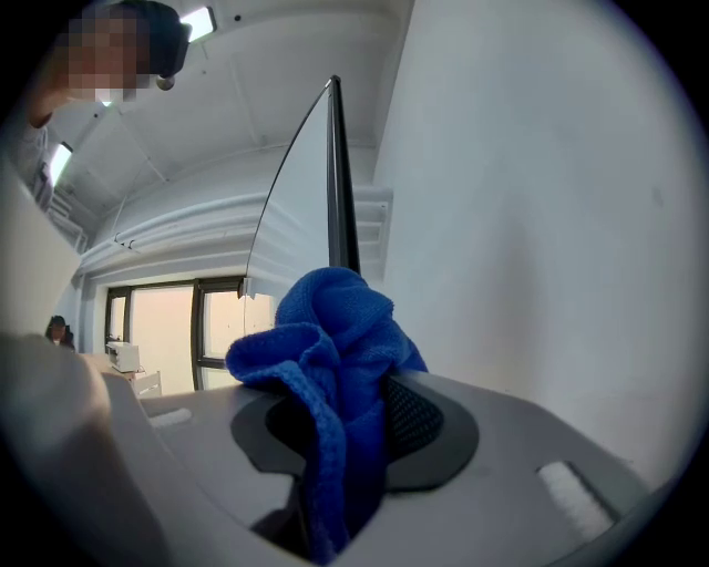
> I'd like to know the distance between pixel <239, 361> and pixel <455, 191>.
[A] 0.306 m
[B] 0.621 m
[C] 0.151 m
[B]
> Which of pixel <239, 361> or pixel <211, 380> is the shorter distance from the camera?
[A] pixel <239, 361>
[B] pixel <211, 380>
[A]
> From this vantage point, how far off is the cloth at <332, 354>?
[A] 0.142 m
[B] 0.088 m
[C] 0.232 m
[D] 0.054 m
[B]
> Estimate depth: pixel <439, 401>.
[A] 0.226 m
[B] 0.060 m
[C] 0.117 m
[B]
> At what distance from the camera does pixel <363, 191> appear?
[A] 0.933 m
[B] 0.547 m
[A]
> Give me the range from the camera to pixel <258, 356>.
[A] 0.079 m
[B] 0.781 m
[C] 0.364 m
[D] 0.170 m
[A]
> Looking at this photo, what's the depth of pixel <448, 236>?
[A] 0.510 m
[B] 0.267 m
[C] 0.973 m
[A]
